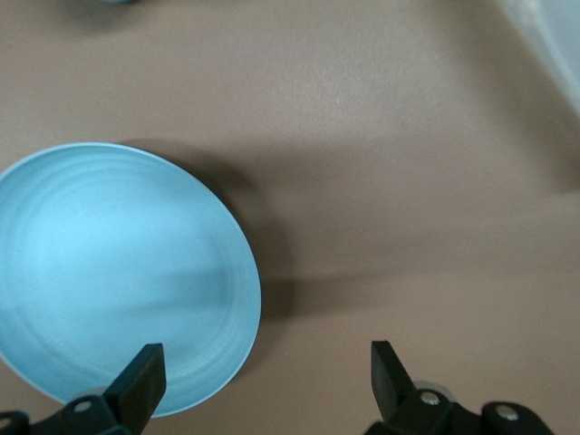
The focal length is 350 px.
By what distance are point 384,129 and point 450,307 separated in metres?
0.137

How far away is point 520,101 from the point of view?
8.53 inches

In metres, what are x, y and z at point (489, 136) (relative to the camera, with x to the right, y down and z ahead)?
(0.127, -0.053, 0.223)

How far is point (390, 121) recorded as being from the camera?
8.80 inches

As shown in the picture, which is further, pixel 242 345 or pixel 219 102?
pixel 242 345

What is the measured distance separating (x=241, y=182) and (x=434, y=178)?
0.421 ft

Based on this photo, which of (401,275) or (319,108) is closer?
(319,108)

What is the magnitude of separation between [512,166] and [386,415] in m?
0.184

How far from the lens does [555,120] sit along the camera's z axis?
0.219 metres

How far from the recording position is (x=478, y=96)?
8.55 inches

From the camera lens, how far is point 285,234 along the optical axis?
9.64 inches

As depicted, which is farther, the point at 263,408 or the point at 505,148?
the point at 263,408

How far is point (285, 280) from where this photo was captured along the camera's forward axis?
9.97 inches

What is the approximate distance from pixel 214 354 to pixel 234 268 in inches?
2.85

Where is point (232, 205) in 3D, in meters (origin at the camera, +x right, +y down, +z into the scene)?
(-0.041, -0.009, 0.242)

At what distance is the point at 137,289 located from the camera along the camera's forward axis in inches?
10.15

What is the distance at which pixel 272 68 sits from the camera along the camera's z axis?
0.218m

